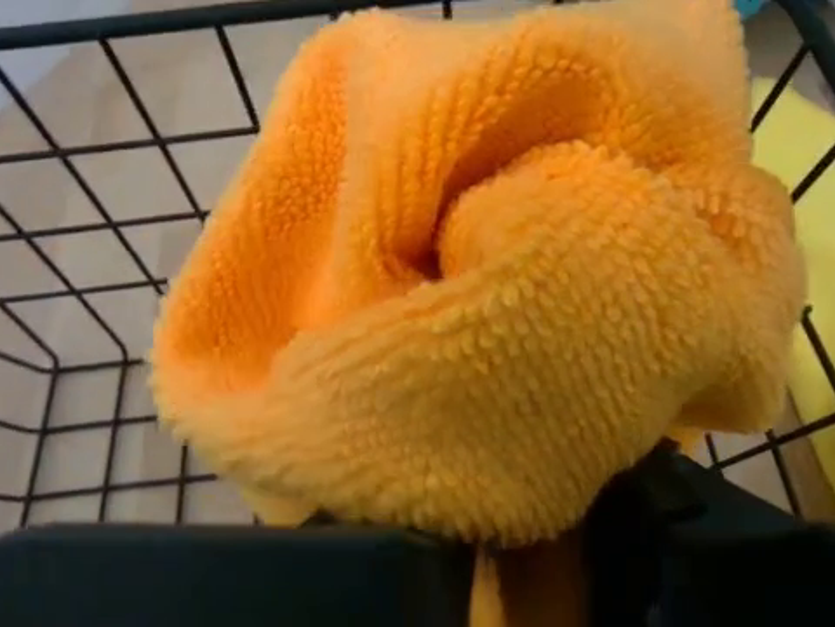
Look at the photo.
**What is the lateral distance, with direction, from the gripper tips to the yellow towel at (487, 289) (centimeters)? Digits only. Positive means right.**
-0.7

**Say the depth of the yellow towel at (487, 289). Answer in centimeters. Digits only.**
6.4

